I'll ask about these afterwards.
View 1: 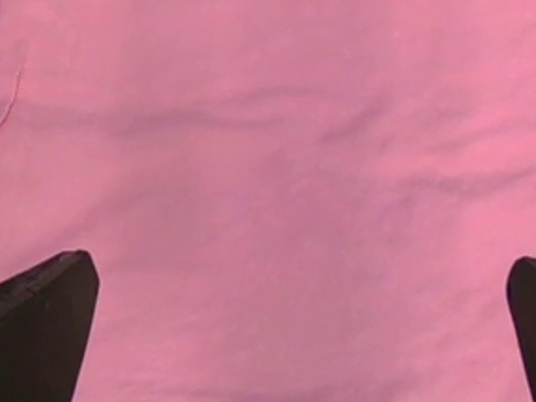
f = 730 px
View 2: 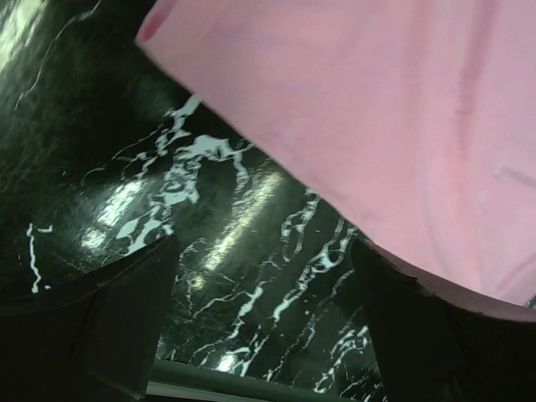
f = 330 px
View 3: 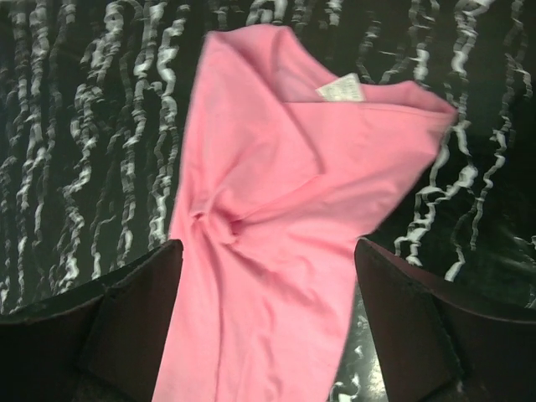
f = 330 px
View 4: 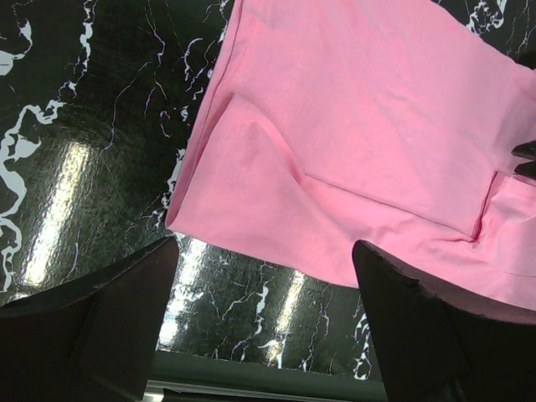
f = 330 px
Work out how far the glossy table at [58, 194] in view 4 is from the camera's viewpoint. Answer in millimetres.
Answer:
approximately 260 millimeters
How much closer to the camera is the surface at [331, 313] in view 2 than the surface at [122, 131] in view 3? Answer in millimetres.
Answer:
152 millimeters
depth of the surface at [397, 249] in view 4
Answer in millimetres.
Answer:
approximately 395 millimeters
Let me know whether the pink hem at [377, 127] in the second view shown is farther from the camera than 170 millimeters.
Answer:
yes
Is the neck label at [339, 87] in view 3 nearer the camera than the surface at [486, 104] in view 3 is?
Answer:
no
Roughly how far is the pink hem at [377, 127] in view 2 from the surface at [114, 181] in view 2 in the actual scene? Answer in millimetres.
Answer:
approximately 177 millimeters
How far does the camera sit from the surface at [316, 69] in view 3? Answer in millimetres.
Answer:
approximately 354 millimeters
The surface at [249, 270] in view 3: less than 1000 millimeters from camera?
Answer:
yes
